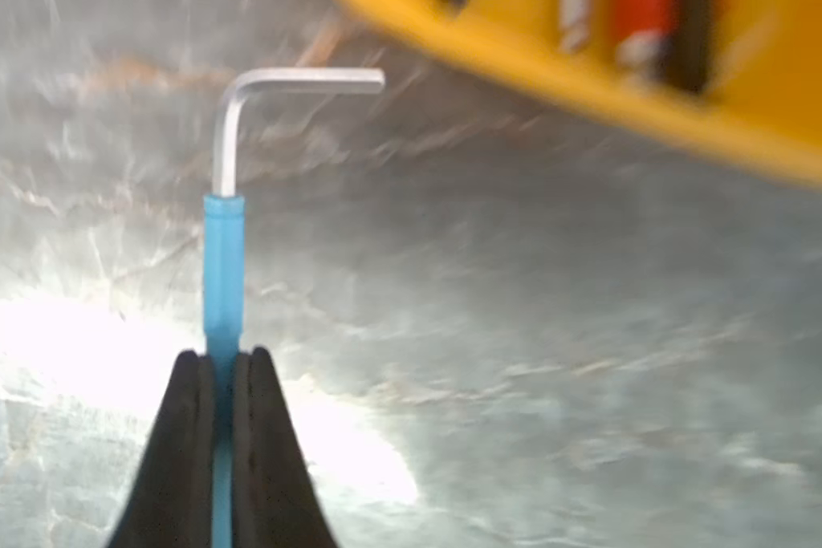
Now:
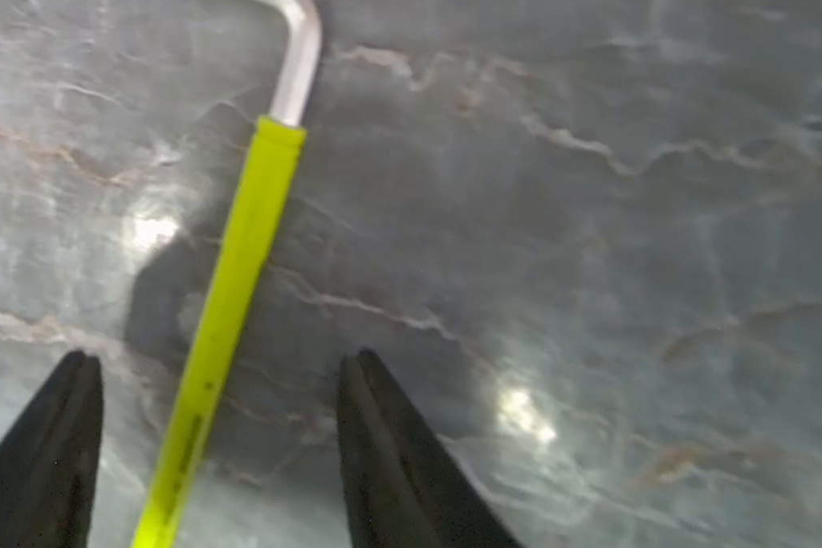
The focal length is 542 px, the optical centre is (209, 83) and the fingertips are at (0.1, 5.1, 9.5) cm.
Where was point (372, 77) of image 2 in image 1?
out of view
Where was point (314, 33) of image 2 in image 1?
out of view
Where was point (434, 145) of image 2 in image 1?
out of view
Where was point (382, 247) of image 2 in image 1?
out of view
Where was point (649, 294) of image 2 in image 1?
[72, 273]
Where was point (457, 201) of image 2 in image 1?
out of view
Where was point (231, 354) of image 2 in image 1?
out of view
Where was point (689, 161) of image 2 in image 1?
[83, 207]
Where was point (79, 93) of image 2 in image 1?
out of view
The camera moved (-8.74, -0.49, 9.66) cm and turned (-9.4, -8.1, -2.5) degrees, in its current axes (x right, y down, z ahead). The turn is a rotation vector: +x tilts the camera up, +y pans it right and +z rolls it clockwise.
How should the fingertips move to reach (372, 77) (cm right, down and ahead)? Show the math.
Same point in image 1: out of view, so can't triangulate
Depth by eye ≈ 9.0 cm
Right of the camera = (x - centre x) × depth / focal length = (372 - 209) × 9.0 / 542 = 2.7 cm
Down from the camera = (y - centre y) × depth / focal length = (77 - 83) × 9.0 / 542 = -0.1 cm
Offset = (right, down, depth) - fingertips = (2.7, -0.1, 9.0) - (0.1, 5.1, 9.5) = (2.6, -5.2, -0.5) cm
Between the fingers? no
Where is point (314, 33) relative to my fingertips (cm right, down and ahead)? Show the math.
Same point in image 1: out of view, so can't triangulate
Depth by eye ≈ 8.9 cm
Right of the camera = (x - centre x) × depth / focal length = (314 - 209) × 8.9 / 542 = 1.7 cm
Down from the camera = (y - centre y) × depth / focal length = (33 - 83) × 8.9 / 542 = -0.8 cm
Offset = (right, down, depth) - fingertips = (1.7, -0.8, 8.9) - (0.1, 5.1, 9.5) = (1.6, -5.9, -0.6) cm
Between the fingers? no
